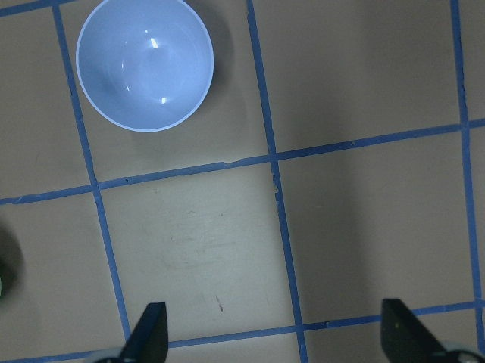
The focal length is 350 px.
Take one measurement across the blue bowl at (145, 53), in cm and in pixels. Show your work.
Physical size ≈ 14.8 cm
Opposite edges: (76, 65), (213, 65)
Size in pixels = 213 − 76 = 137 px
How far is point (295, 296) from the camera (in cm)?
47.8
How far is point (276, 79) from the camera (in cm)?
44.1
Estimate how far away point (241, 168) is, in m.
0.458
